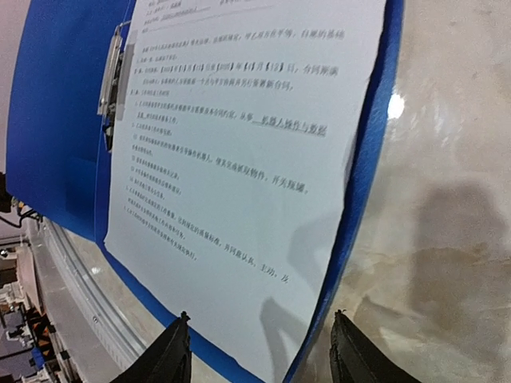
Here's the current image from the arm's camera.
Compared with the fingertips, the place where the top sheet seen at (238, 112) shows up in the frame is higher.
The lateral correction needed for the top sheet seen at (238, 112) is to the left.
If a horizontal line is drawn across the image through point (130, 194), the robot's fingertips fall below it.
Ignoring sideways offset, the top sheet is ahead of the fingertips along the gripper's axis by 8.3 cm.
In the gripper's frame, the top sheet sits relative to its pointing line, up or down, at 6.6 cm up.
